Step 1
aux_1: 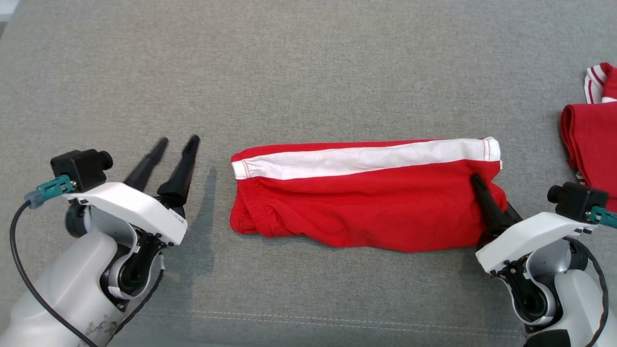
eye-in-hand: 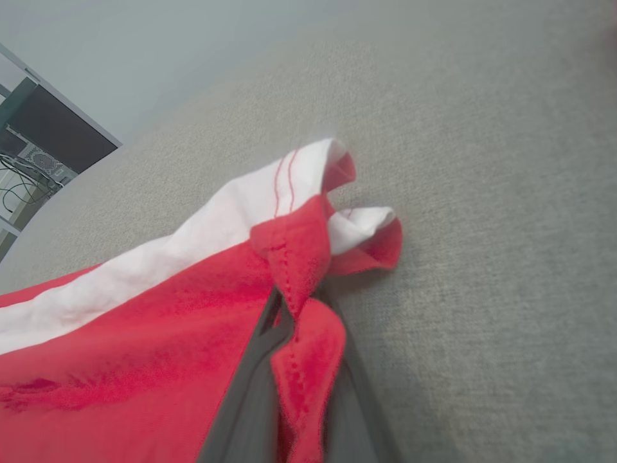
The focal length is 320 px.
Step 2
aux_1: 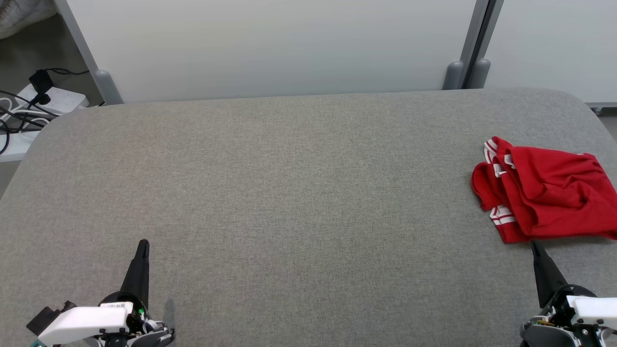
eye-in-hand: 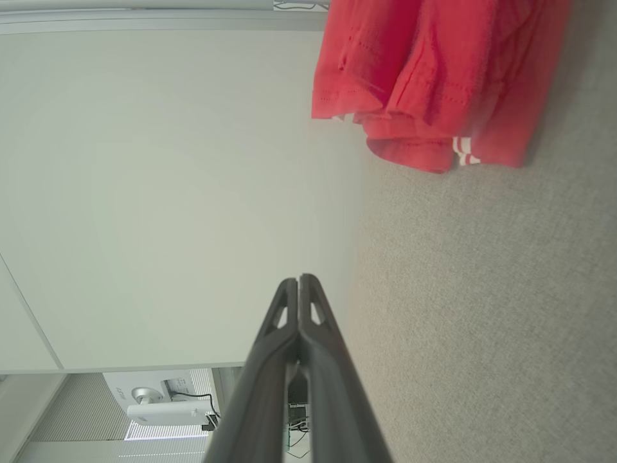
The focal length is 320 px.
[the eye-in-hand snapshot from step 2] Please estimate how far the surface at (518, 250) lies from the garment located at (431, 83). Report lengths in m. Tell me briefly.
Roughly 0.094 m in a straight line.

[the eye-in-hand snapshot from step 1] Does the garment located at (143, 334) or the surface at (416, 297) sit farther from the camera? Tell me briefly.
the garment located at (143, 334)

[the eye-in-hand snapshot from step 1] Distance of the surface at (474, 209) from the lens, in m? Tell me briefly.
About 0.114 m from the camera.

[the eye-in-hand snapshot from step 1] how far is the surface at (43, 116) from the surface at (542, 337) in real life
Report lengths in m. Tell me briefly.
Around 1.658 m.

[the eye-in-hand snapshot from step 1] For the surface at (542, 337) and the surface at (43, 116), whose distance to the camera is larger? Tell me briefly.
I think the surface at (43, 116).

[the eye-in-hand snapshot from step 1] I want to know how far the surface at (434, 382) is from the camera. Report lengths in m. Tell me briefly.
Roughly 0.093 m from the viewpoint.

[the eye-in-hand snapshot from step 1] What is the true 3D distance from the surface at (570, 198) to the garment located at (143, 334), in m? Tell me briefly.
Roughly 0.168 m in a straight line.

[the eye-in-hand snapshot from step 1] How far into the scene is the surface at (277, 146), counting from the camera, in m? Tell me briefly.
Somewhere near 0.214 m.

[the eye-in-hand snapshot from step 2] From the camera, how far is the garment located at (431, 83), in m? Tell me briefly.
Looks like 0.149 m.

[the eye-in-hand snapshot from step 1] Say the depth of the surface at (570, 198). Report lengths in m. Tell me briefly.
0.100 m from the camera.

